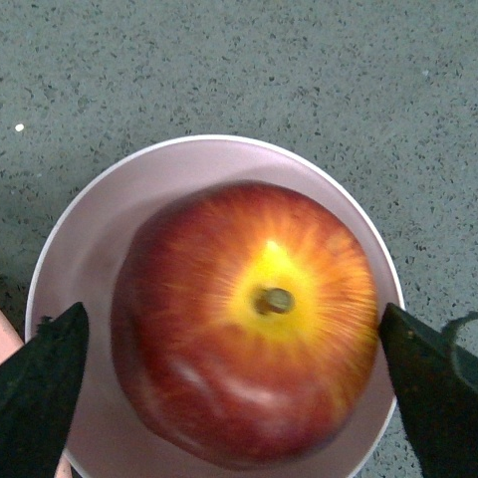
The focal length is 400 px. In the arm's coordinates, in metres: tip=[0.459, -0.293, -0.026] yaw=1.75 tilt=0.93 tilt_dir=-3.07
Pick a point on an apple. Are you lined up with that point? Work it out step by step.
Apple: at (249, 319)
Where the gripper would land if lowered straight down: (233, 317)
Error right in the image: about 0.002 m
Error up in the image: about -0.002 m
Image right, in the arm's axes = (cos(yaw), sin(yaw)) = (cos(1.75), sin(1.75)) = (-0.178, 0.984)
Image up, in the arm's axes = (-sin(yaw), cos(yaw)) = (-0.984, -0.178)
Move = error right * image right + error up * image up = 0.002 * (-0.178, 0.984) + (-0.002) * (-0.984, -0.178) = (0.002, 0.002) m
Goal = tip + move = (0.459, -0.293) + (0.002, 0.002) = (0.461, -0.291) m
Distance to move = sqrt(0.002^2 + 0.002^2) = 0.003 m
Lined up (within 0.02 m)? 0.003 < 0.02, so yes
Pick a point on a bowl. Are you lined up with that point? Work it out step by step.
Bowl: at (96, 259)
Where the gripper would land if lowered straight down: (233, 317)
Error right in the image: about -0.038 m
Error up in the image: about 0.024 m
Image right, in the arm's axes = (cos(yaw), sin(yaw)) = (cos(1.75), sin(1.75)) = (-0.178, 0.984)
Image up, in the arm's axes = (-sin(yaw), cos(yaw)) = (-0.984, -0.178)
Move = error right * image right + error up * image up = -0.038 * (-0.178, 0.984) + 0.024 * (-0.984, -0.178) = (-0.017, -0.042) m
Goal = tip + move = (0.459, -0.293) + (-0.017, -0.042) = (0.442, -0.335) m
Distance to move = sqrt((-0.017)^2 + (-0.042)^2) = 0.045 m
Lined up (within 0.02 m)? 0.045 >= 0.02, so no
